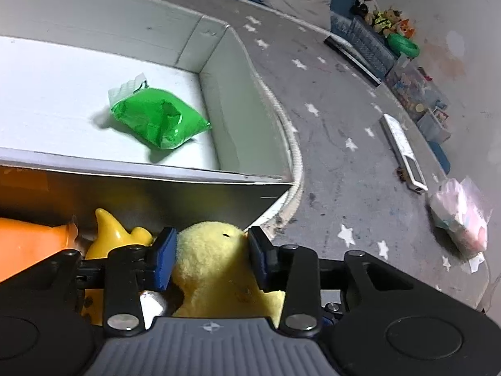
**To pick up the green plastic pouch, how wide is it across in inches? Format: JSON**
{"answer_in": 1.6}

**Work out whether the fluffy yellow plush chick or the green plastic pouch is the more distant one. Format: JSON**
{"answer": "green plastic pouch"}

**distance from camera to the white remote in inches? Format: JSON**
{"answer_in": 16.8}

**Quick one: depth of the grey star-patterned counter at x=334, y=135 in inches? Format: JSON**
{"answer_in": 14.9}

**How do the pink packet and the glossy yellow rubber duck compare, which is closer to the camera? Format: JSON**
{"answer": "glossy yellow rubber duck"}

